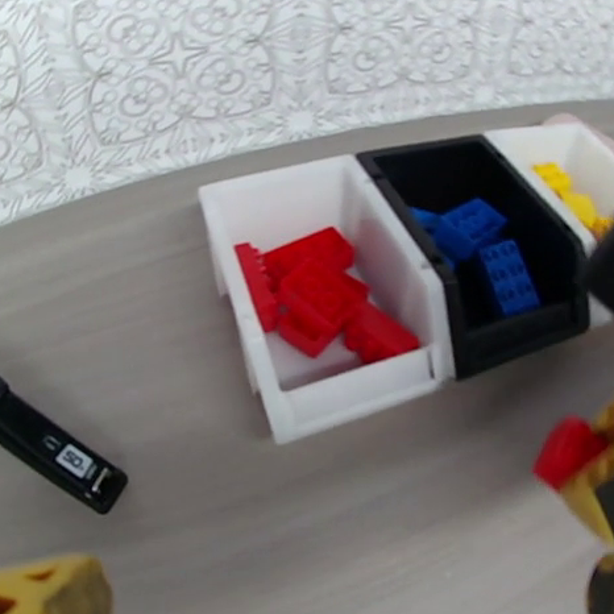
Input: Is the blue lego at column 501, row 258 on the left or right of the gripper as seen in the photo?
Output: Confirmed: right.
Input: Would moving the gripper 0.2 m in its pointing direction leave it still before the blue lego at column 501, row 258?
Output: Yes
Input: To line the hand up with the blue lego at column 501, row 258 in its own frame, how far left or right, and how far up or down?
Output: Shift 0.120 m right and 0.051 m down.
